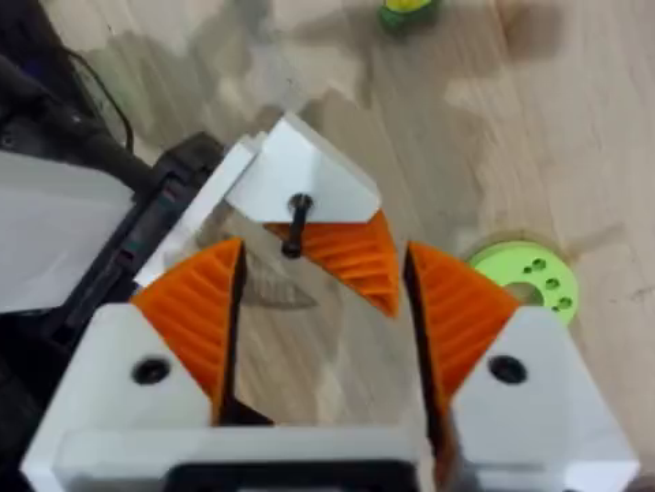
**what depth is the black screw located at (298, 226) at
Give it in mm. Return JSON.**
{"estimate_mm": 196}

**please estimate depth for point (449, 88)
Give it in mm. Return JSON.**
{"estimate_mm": 346}

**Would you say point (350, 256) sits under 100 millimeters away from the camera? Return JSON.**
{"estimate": false}

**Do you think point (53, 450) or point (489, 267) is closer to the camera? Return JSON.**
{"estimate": "point (53, 450)"}

